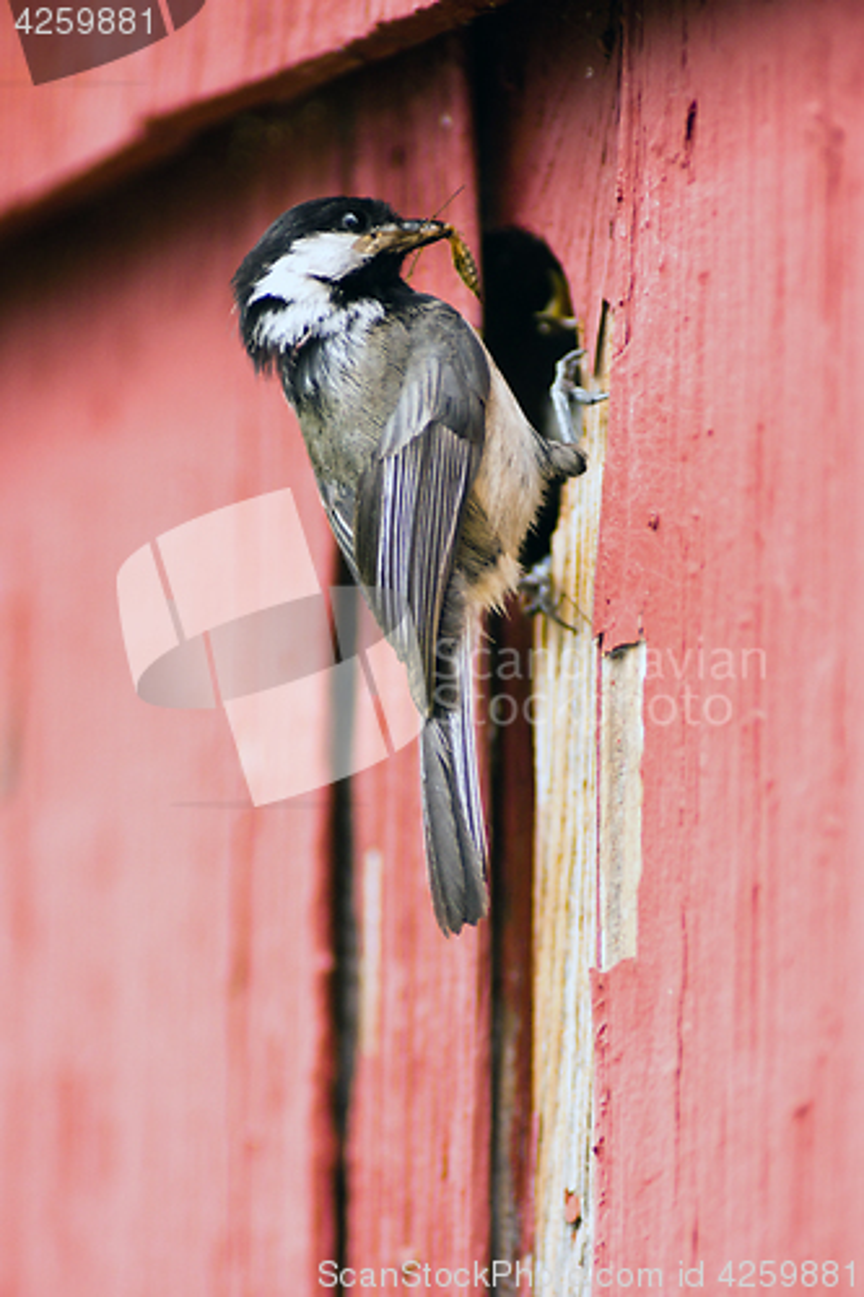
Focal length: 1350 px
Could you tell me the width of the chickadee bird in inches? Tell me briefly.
About 1.7 inches across.
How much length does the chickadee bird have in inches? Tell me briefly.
Somewhere around 4.8 inches.
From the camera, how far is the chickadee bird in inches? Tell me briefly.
Maybe 8.8 inches.
